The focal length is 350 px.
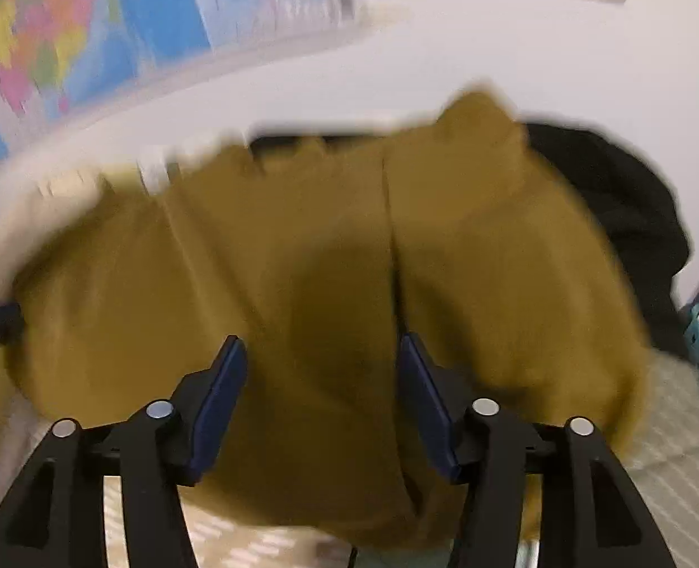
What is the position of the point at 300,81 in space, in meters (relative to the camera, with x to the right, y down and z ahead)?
(-0.045, -0.197, 0.296)

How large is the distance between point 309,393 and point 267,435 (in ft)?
0.08

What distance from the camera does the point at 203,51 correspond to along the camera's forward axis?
0.28m

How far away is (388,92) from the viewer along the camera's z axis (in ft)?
0.96

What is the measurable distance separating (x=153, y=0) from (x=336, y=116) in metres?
0.25

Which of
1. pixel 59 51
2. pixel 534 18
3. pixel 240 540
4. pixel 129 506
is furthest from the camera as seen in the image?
pixel 59 51

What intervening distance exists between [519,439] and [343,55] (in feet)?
1.06

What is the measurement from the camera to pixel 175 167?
0.39 m

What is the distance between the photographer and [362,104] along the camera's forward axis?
305 mm

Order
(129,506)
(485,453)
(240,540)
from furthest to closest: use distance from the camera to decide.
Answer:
(240,540) → (485,453) → (129,506)

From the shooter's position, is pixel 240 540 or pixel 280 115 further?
pixel 280 115

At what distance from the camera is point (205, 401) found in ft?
0.27

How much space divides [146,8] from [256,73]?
0.515 ft

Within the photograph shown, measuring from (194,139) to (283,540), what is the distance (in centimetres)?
40.0

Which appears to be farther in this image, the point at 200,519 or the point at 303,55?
the point at 303,55

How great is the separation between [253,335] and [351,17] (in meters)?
0.28

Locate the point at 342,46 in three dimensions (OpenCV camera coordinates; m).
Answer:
(-0.002, -0.217, 0.265)

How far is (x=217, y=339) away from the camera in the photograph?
14.5 centimetres

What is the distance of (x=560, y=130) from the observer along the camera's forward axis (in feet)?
0.74

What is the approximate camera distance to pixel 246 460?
12.0cm

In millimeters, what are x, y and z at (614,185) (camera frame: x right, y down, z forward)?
(220, -75, 214)

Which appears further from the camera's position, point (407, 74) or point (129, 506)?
point (407, 74)

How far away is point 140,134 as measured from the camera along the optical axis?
0.35 meters
